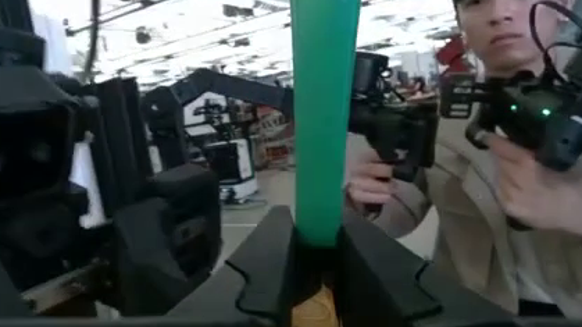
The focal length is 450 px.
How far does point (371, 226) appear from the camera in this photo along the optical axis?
0.310ft

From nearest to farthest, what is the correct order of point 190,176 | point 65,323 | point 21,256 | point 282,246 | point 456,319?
point 65,323 < point 456,319 < point 282,246 < point 21,256 < point 190,176

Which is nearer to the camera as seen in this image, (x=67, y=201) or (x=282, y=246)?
(x=282, y=246)

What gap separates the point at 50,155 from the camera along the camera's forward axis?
0.580 ft

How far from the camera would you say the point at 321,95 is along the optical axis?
0.074 m

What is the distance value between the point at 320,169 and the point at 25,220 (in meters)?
0.147

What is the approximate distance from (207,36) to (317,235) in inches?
196.91

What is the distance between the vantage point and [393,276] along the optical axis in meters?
0.072

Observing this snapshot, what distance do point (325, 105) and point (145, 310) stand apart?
0.135m

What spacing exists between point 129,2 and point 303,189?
487.6cm

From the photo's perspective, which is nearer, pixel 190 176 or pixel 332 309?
pixel 332 309

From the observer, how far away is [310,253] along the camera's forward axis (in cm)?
9.4

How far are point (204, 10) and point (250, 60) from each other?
2.355 feet

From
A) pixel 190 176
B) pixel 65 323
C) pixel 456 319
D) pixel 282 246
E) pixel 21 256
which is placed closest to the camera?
pixel 65 323

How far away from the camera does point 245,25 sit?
188.61 inches

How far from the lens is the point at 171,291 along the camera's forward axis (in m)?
0.173

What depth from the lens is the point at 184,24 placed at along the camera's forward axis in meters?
4.752

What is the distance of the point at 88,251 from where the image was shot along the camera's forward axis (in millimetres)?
195

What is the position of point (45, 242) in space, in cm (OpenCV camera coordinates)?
(-10.1, 3.2, 18.0)

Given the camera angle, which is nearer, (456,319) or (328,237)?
(456,319)

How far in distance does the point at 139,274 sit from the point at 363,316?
0.121 m

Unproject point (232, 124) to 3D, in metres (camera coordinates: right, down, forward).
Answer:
(-0.735, -0.487, 5.593)

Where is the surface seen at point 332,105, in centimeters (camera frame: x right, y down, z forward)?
(0.7, -1.0, 7.5)
